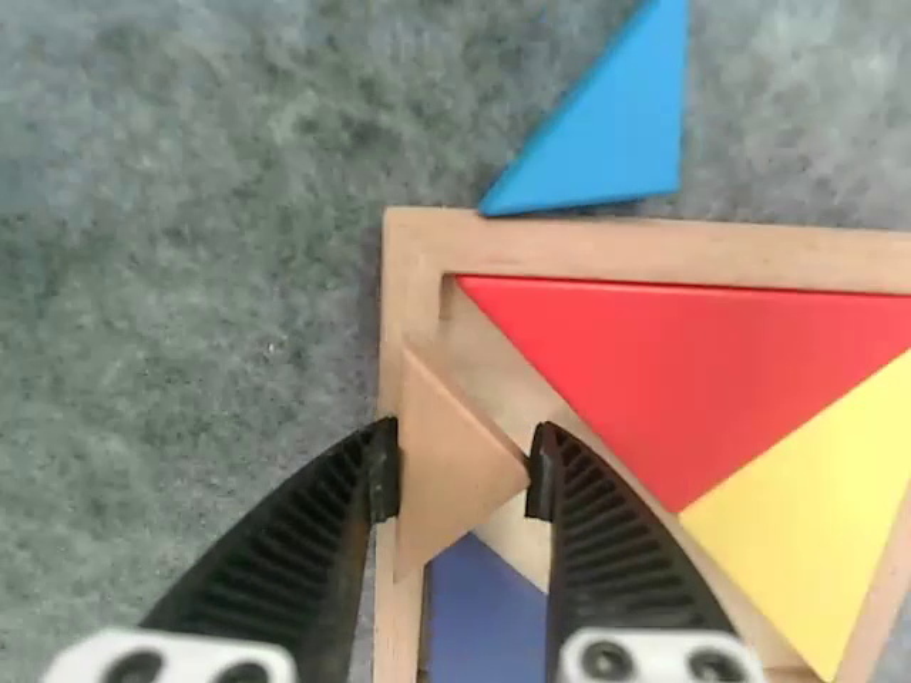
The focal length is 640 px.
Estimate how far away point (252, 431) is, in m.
0.130
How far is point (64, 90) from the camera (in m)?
0.106
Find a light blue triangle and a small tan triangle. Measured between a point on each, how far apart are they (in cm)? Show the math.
Light blue triangle: at (612, 128), depth ≈ 10.5 cm
Small tan triangle: at (444, 491), depth ≈ 11.4 cm
Offset in the image plane ≈ 6.7 cm
Depth offset = 11.4 - 10.5 = 0.9 cm
Straight-line distance = sqrt(offset in the image plane^2 + depth offset^2) = sqrt(6.7^2 + 0.9^2) = 6.8 cm
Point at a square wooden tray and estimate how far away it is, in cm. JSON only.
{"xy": [598, 246], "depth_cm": 11.0}
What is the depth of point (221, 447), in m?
0.131
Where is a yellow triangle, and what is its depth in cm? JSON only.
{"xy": [812, 525], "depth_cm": 13.6}
